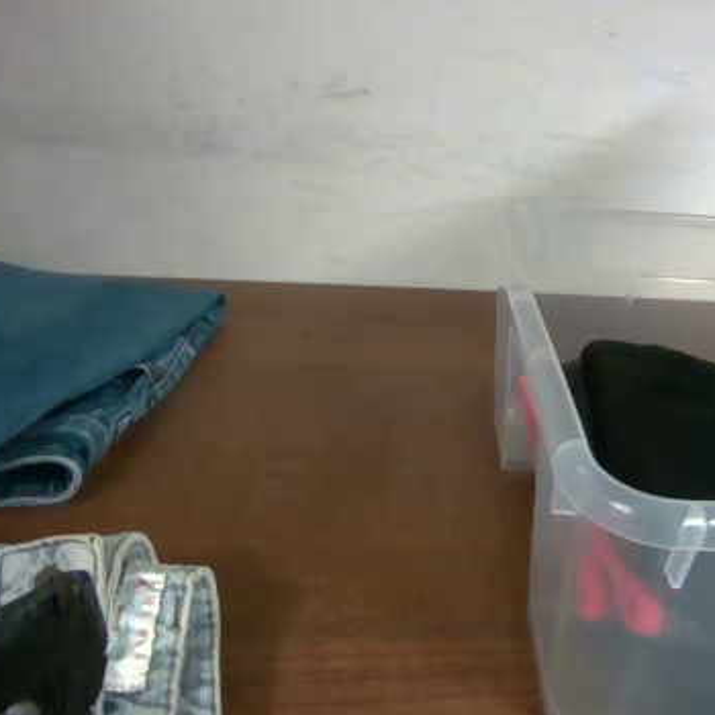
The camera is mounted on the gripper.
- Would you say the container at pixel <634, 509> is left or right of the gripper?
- right
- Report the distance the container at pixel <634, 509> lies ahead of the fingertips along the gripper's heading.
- approximately 7 centimeters
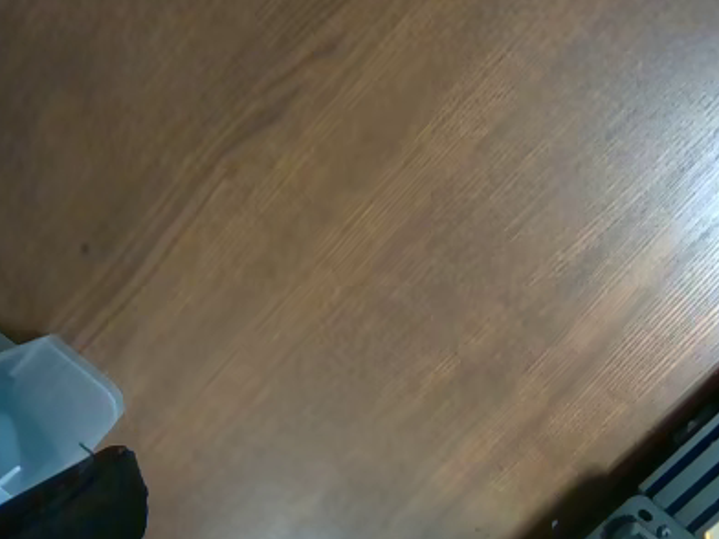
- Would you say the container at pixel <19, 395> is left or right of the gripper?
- left
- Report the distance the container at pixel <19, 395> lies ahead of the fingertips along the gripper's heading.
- approximately 22 centimeters
